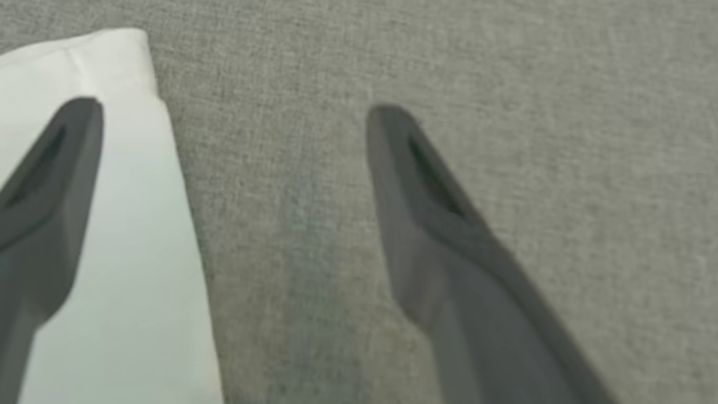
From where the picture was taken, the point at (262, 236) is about 15.5 cm away.
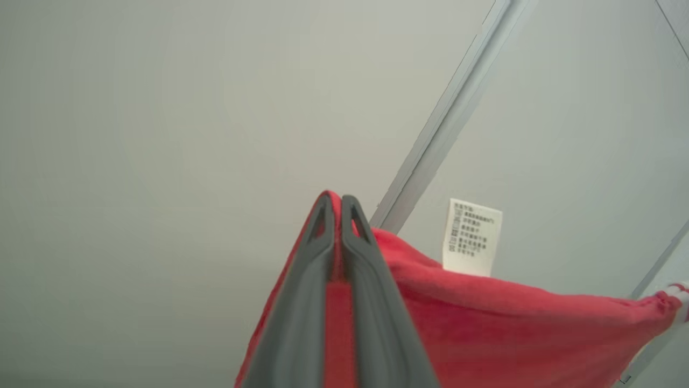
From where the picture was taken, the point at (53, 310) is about 36.3 cm away.
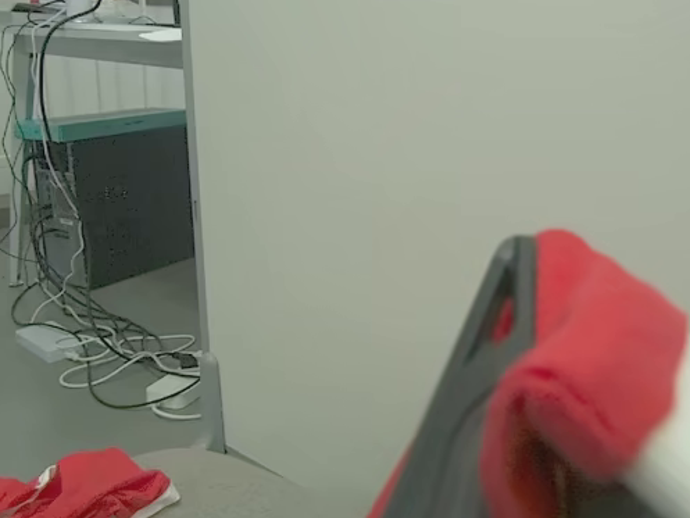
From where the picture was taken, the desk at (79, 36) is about 142.2 cm away.
